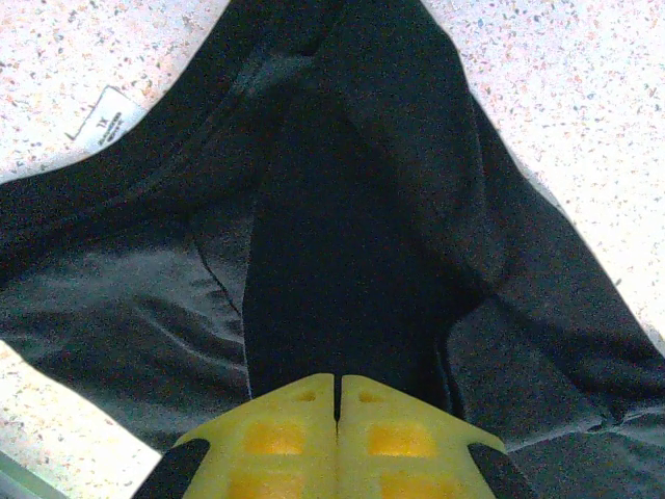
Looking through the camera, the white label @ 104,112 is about eighteen centimetres away.
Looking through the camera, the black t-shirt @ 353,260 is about twenty centimetres away.
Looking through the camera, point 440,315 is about twenty-two centimetres away.
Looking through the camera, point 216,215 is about eighteen centimetres away.
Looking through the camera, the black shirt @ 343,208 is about twenty centimetres away.
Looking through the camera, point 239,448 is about six centimetres away.
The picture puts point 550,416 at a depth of twenty-two centimetres.
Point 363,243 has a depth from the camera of twenty centimetres.
